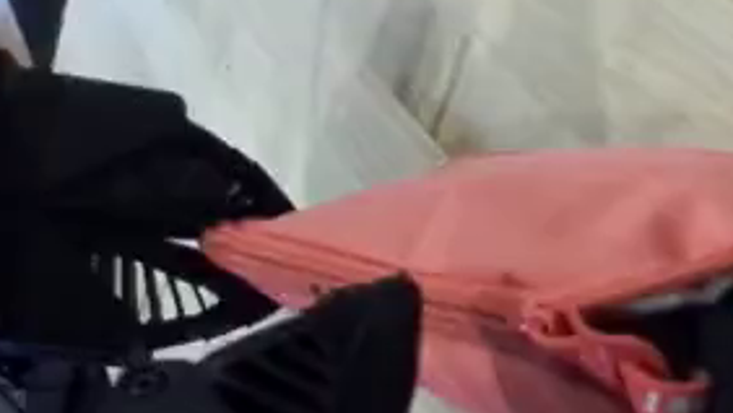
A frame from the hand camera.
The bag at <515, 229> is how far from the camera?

0.227 m.

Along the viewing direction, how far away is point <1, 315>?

0.309 m.

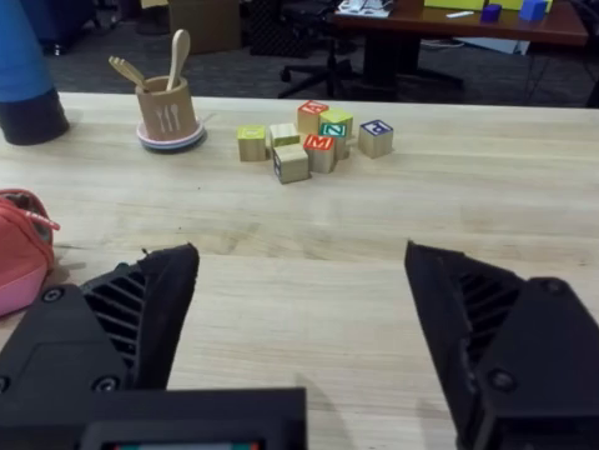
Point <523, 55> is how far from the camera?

3.015 m.

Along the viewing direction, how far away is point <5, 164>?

0.518 m.

